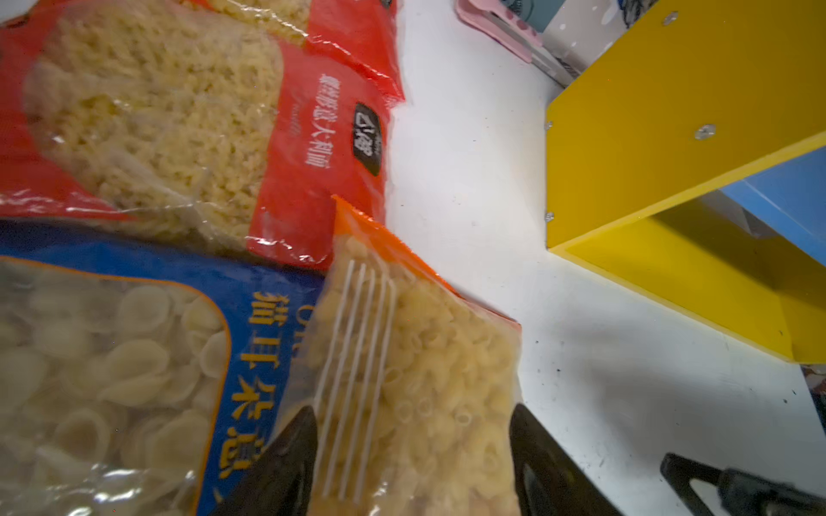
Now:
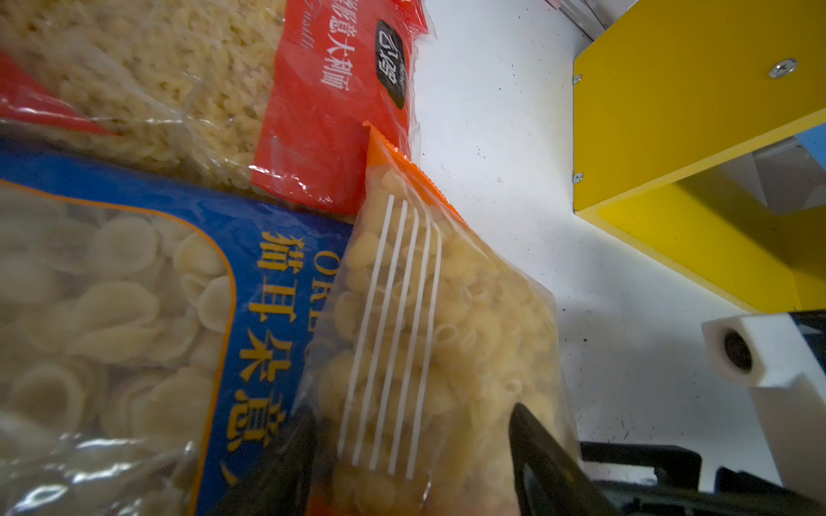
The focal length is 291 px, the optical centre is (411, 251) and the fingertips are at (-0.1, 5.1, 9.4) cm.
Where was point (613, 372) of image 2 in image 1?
[587, 400]
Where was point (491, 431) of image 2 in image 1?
[437, 460]
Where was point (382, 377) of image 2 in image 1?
[336, 419]
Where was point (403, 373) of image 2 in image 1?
[355, 415]
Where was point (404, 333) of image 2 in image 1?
[357, 380]
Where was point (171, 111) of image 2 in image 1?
[183, 198]
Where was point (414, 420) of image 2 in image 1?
[362, 454]
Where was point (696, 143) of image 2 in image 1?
[647, 189]
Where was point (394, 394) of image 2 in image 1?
[347, 433]
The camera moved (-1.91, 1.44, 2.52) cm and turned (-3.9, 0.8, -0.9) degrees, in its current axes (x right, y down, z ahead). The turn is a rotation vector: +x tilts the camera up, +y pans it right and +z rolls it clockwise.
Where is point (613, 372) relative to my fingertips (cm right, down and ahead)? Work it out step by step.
In image 1: (587, 400)
Lens distortion: small
Corrected for the turn = (587, 400) rotated by (3.9, -0.8, 0.9) degrees = (574, 377)
Disparity in x = 574 - 613 = -39 px
Pixels from centre = 574 - 411 = 163 px
Depth = (focal length * move right - pixels from centre * move ahead) / disparity = (291 * (-1.91) - 163 * 2.52) / (-39) = (-555.81 - 410.76) / (-39) = -966.57 / (-39) = 24.8 cm
Right of the camera: about 17.3 cm
Down from the camera: about 9.6 cm
From the fingertips = (right, down, depth) - fingertips = (17.3, 9.6, 24.8) - (-0.1, 5.1, 9.4) = (17.4, 4.5, 15.4) cm
Would the fingertips close on that exact spot? no
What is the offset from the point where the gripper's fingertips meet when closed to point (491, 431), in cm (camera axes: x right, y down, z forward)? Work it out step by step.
In image 1: (437, 460)
Lens distortion: small
Corrected for the turn = (437, 460) rotated by (3.9, -0.8, 0.9) degrees = (429, 431)
Disparity in x = 429 - 491 = -62 px
Pixels from centre = 429 - 411 = 18 px
Depth = (focal length * move right - pixels from centre * move ahead) / disparity = (291 * (-1.91) - 18 * 2.52) / (-62) = (-555.81 - 45.36) / (-62) = -601.17 / (-62) = 9.7 cm
Right of the camera: about 2.7 cm
Down from the camera: about 5.6 cm
From the fingertips = (right, down, depth) - fingertips = (2.7, 5.6, 9.7) - (-0.1, 5.1, 9.4) = (2.8, 0.5, 0.3) cm
Would the fingertips close on that exact spot? maybe
